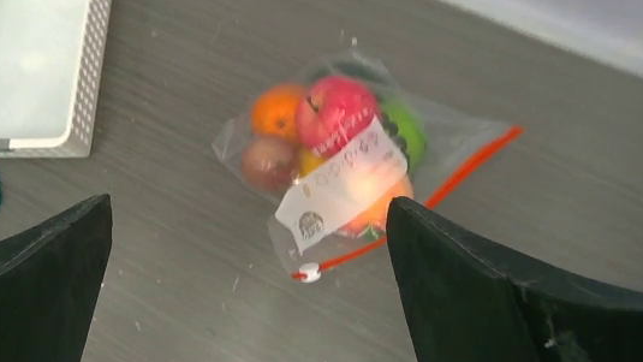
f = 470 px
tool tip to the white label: 27 cm
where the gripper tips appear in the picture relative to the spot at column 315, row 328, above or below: Above
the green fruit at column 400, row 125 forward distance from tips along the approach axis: 24 cm
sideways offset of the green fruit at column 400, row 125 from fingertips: Right by 15 cm
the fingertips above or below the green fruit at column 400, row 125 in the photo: Below
